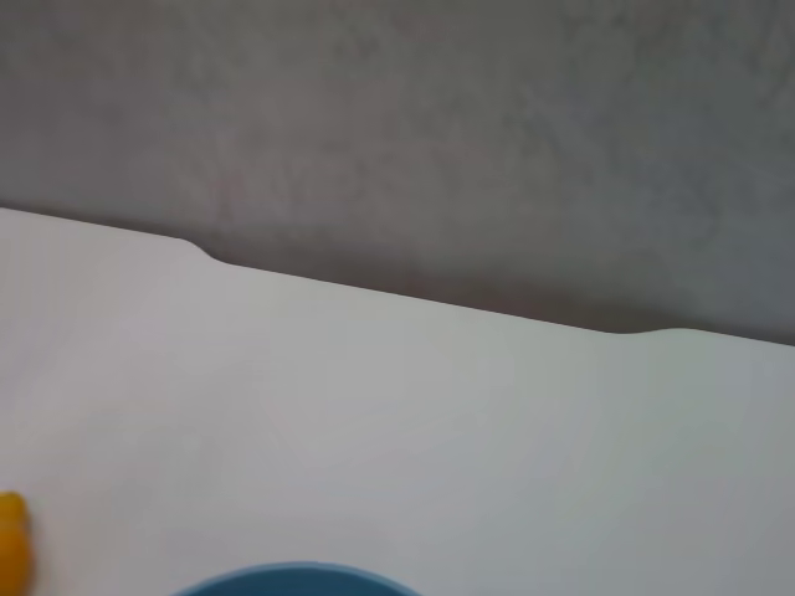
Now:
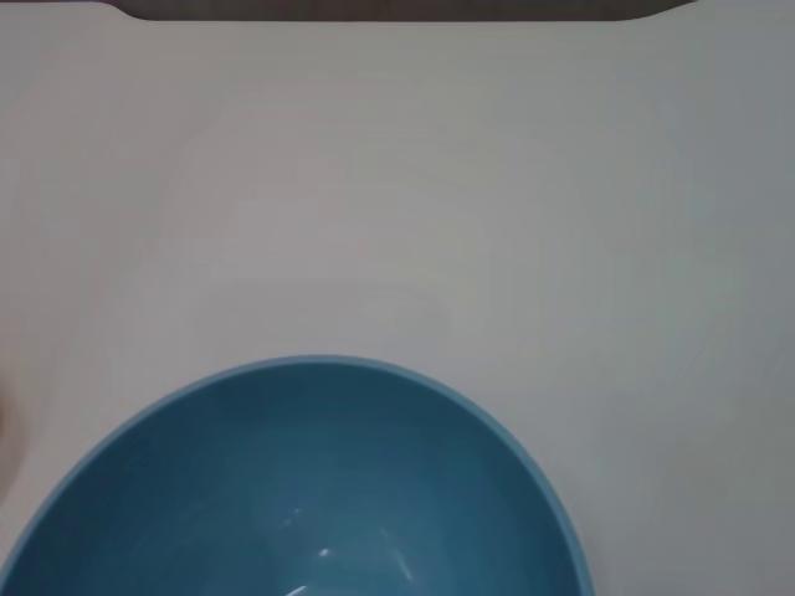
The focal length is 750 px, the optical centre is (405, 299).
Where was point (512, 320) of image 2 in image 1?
[491, 567]
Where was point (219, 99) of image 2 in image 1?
[270, 333]
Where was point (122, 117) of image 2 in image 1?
[186, 333]
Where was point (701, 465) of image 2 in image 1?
out of view
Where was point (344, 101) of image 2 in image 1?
[374, 352]
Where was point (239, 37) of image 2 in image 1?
[296, 286]
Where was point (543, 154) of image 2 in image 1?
[534, 426]
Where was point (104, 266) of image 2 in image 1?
[147, 457]
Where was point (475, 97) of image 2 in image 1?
[483, 368]
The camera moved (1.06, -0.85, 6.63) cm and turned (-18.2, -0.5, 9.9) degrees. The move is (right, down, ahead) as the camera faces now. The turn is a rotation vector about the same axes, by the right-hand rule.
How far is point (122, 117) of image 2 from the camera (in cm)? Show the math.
Match in image 1: (186, 333)
Lens distortion: small
Without the rotation = (186, 333) rotated by (18.2, 0.5, -9.9) degrees = (175, 130)
Shift in x = 175 - 122 = 53 px
Pixels from centre = 175 - 405 = -230 px
Depth = (focal length · move right - pixels from centre · move ahead) / shift = (750 · 1.06 - (-230) · 6.63) / 53 = (795 - (-1524.9)) / 53 = 2319.9 / 53 = 43.8 cm
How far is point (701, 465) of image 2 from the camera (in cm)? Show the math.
Match in image 1: out of view, so can't triangulate
Depth by eye ≈ 25.8 cm
